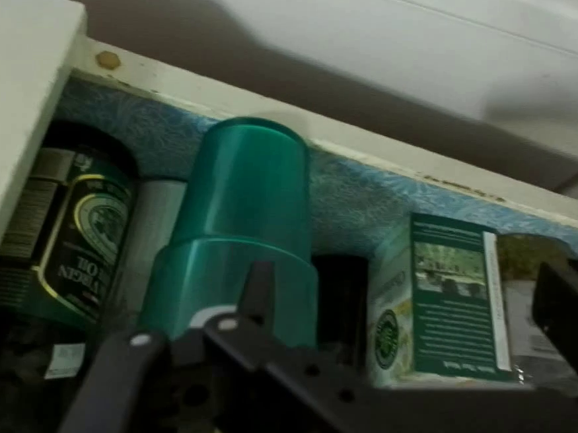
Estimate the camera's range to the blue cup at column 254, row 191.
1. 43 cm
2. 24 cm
2
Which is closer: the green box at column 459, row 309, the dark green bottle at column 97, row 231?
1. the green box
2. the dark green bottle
2
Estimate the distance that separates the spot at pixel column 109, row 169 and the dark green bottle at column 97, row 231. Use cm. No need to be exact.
4 cm
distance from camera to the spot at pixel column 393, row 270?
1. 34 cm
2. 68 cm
1
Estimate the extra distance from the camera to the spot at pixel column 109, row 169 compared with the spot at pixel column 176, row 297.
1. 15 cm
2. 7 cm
2
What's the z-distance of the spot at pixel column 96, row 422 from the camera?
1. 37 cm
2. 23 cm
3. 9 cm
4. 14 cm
3
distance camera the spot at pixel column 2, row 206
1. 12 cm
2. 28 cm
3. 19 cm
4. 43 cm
3
